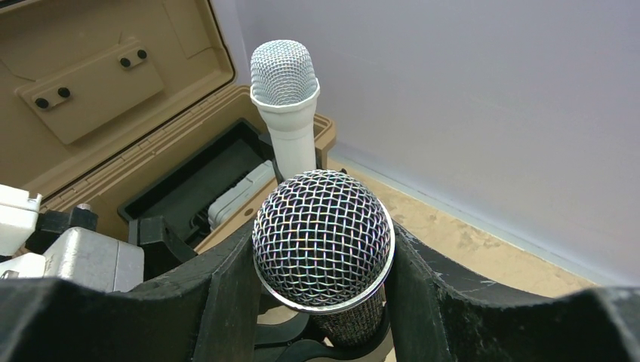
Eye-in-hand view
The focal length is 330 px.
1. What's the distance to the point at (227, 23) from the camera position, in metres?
0.662 metres
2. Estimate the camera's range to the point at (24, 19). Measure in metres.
0.387 metres
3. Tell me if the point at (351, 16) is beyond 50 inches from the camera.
No
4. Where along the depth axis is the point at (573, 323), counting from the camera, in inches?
1.4 inches
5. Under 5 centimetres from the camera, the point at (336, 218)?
No
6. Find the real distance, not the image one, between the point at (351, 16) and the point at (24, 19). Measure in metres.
0.429 metres
